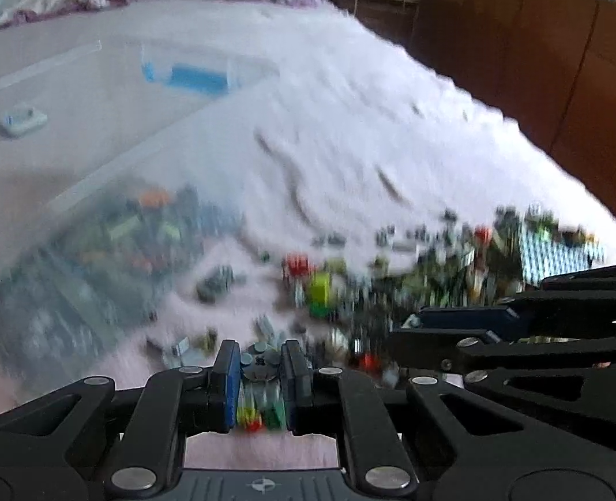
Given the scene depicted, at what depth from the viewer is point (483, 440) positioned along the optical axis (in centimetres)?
6.8

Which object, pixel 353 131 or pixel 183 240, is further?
pixel 353 131

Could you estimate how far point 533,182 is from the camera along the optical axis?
1.778 feet

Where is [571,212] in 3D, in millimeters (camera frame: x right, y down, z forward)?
(356, -50, 501)

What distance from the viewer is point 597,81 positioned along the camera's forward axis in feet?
3.629

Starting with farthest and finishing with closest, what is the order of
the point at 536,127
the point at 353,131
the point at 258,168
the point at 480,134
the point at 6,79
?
the point at 536,127 → the point at 480,134 → the point at 353,131 → the point at 258,168 → the point at 6,79

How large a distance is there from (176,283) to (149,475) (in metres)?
0.265

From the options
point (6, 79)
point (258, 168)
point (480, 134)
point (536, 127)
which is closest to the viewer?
point (6, 79)

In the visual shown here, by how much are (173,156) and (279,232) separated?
162 millimetres

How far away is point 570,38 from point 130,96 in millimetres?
1483

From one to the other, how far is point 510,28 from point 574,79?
0.391m

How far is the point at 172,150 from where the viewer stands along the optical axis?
0.222 m

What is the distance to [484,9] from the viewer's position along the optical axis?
1.536m

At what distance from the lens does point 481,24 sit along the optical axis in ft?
5.151

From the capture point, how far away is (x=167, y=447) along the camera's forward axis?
6.7cm

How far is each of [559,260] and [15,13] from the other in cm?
167.1

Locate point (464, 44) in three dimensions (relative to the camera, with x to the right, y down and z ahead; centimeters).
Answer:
(71.9, -91.3, 168.9)

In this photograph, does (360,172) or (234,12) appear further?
(234,12)

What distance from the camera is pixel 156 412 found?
7.9cm

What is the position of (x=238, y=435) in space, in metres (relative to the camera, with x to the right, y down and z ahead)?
(-0.039, 0.109, 0.236)

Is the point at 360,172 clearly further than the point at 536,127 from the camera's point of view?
No

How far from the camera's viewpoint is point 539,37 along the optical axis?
1.301 m

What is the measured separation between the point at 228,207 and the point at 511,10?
1.662 m
